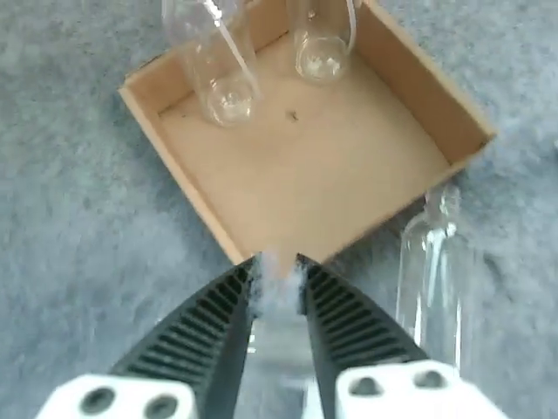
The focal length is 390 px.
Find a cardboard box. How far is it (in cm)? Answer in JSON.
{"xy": [323, 183], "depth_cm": 24.8}
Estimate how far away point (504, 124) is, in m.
0.25
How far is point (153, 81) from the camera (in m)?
0.24
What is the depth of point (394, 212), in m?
0.22
